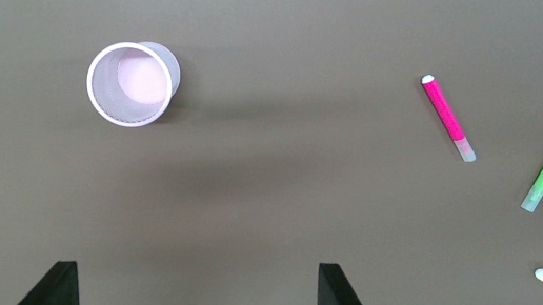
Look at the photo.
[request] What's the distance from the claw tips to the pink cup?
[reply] 0.380 meters, roughly.
